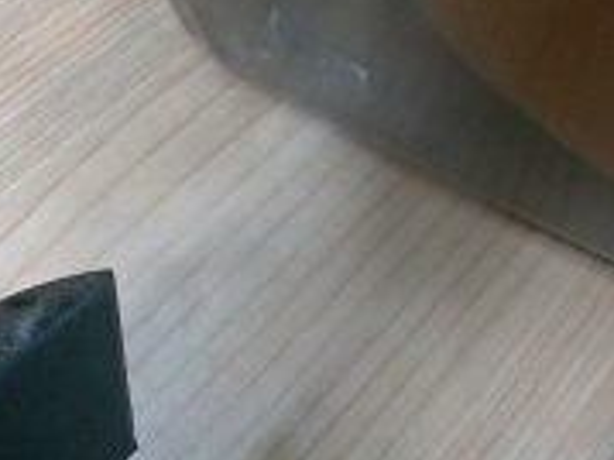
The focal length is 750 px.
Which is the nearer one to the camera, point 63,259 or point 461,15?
point 461,15

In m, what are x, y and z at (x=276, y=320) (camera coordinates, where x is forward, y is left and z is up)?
(0.131, 0.005, -0.016)

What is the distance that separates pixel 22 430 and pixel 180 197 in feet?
0.241

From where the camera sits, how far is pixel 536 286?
0.127 meters

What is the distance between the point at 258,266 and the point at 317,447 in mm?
34

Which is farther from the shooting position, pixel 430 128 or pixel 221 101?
pixel 221 101

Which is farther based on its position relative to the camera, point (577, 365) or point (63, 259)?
point (63, 259)

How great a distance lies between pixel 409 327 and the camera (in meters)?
0.127

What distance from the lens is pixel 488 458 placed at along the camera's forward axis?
0.379 feet

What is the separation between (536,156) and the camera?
0.118 m

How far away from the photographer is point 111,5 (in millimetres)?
167

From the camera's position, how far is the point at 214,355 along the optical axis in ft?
0.425

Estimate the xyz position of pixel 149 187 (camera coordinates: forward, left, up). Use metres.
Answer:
(0.146, 0.029, 0.008)

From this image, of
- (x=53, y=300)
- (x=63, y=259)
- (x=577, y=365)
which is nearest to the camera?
(x=53, y=300)

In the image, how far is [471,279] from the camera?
129mm

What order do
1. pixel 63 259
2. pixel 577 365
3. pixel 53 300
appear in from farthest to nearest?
pixel 63 259, pixel 577 365, pixel 53 300

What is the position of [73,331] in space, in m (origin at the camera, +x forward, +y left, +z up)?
(0.084, 0.025, -0.011)

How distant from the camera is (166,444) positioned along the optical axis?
12.4 centimetres

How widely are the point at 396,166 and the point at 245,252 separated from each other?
0.032 metres

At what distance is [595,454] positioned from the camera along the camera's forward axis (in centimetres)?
11.3

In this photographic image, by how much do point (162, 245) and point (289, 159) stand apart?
28 mm

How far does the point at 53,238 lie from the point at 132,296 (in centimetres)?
1.9

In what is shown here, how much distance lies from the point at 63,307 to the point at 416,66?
0.065 metres
